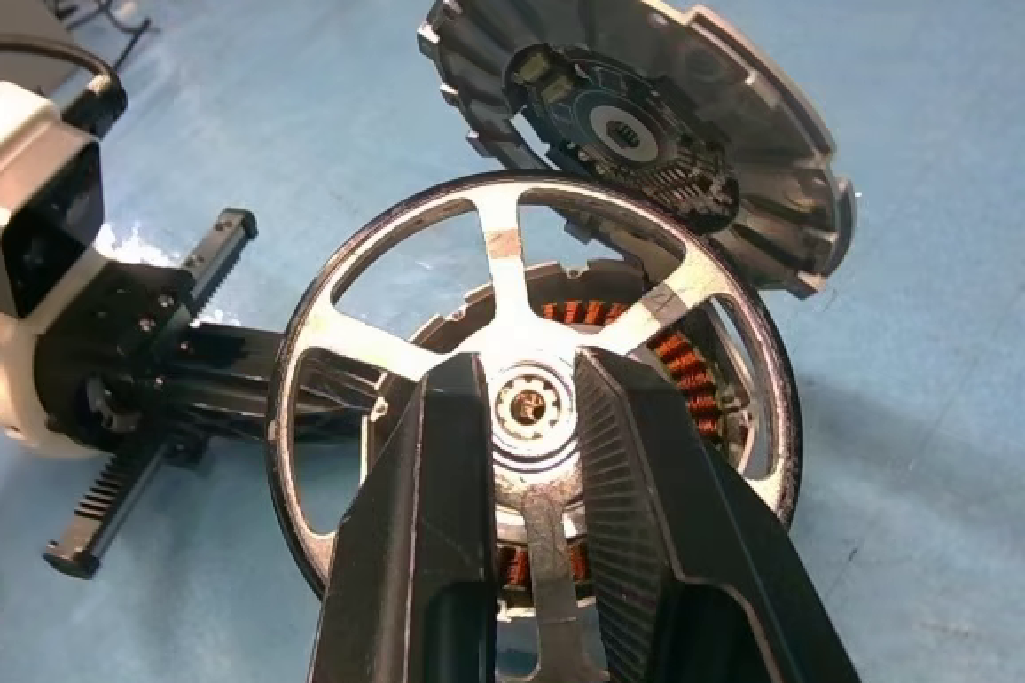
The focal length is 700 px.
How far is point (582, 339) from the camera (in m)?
0.11
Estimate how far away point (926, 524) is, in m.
0.15
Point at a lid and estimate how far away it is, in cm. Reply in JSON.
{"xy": [644, 96], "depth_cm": 11.9}
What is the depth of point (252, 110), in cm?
45.5
